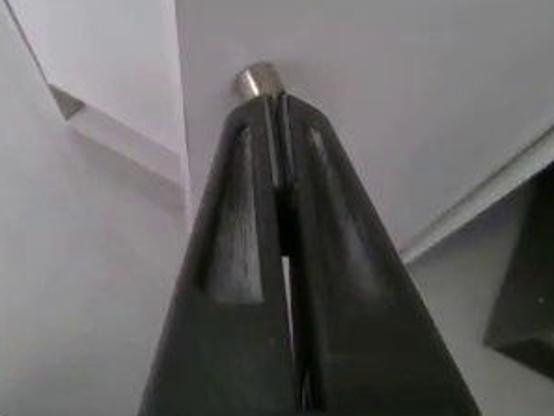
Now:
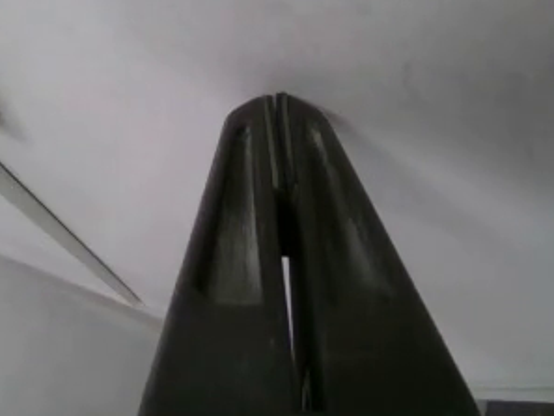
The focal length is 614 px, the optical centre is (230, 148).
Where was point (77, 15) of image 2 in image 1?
out of view
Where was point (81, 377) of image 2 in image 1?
[141, 245]
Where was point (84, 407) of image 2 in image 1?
[141, 270]
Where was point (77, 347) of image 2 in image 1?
[141, 220]
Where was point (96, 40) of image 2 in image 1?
out of view
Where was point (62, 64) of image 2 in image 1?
out of view
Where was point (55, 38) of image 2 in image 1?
out of view
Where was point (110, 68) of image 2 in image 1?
out of view
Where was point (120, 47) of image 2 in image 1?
out of view
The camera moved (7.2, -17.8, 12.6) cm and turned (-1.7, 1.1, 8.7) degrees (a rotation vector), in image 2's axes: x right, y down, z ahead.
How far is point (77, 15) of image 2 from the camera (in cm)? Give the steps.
Same point in image 1: out of view, so can't triangulate
Depth by eye ≈ 14.1 cm
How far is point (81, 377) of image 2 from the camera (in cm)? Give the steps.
Same point in image 1: (141, 245)
Lens distortion: small
Without the rotation = (141, 245) rotated by (1.7, -1.1, -8.7) degrees = (144, 240)
Shift in y = 240 - 377 = -137 px
Pixels from centre = 240 - 148 = 92 px
Depth = (focal length * move down - pixels from centre * move ahead) / shift = (614 * (-17.8) - 92 * 12.6) / (-137) = (-10929.2 - 1159.2) / (-137) = -12088.4 / (-137) = 88.2 cm
